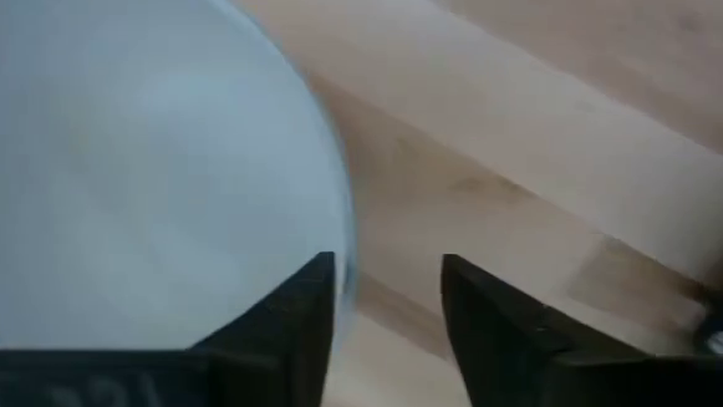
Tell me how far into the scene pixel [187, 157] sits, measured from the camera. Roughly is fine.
I'd estimate 18cm.
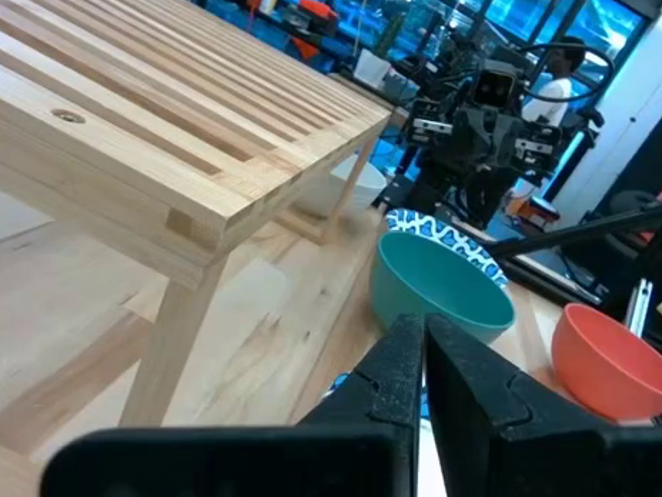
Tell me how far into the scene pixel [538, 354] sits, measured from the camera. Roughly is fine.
I'd estimate 56cm.
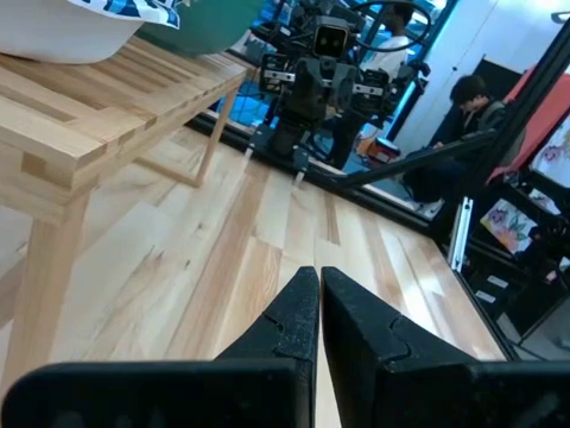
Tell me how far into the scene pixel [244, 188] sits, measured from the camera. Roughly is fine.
I'd estimate 61cm.
